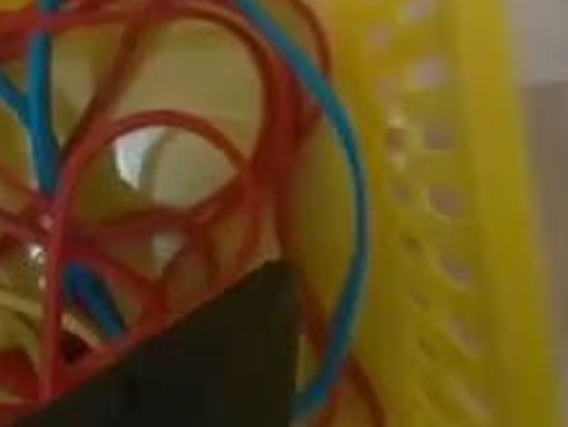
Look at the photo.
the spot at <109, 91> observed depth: 13.1cm
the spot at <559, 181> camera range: 12.9cm
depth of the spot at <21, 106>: 13.0cm
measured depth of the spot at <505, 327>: 7.6cm
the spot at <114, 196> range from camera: 13.4cm
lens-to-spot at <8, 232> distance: 13.1cm
